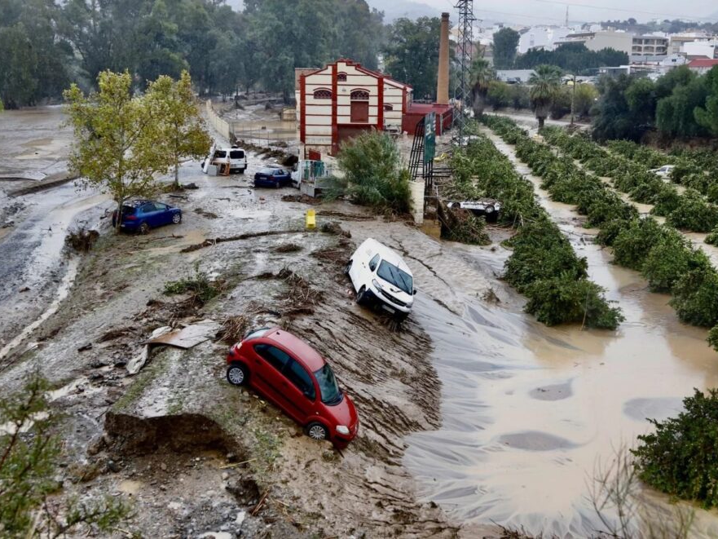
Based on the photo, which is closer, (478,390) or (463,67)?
(478,390)

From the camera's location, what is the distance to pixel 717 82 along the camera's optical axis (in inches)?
2432

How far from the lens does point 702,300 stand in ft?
72.0

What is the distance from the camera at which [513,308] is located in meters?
23.8

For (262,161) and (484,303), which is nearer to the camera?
(484,303)

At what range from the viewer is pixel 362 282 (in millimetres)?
19141

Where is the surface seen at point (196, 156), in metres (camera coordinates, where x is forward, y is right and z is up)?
(38.56, -8.81, 6.12)

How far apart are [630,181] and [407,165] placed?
18456mm

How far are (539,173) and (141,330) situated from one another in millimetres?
46436

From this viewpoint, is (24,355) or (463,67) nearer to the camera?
(24,355)

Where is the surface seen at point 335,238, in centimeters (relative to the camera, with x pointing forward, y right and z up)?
(2500, -83, 108)

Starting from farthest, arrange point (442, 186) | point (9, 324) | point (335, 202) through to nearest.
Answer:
1. point (442, 186)
2. point (335, 202)
3. point (9, 324)

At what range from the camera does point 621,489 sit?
39.4ft

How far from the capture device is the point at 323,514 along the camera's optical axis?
10.0 metres

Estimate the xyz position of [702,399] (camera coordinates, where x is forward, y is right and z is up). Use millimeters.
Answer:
(13393, 6437, -2425)

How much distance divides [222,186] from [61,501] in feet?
100

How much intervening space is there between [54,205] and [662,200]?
34.1 m

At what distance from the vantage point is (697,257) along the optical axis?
986 inches

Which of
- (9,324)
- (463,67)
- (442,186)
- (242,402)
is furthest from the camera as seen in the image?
(463,67)

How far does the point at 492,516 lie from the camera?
1156 cm

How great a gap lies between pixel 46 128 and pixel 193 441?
2657 inches

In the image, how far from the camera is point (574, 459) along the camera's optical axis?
14025 millimetres

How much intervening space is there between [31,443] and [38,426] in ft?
17.1
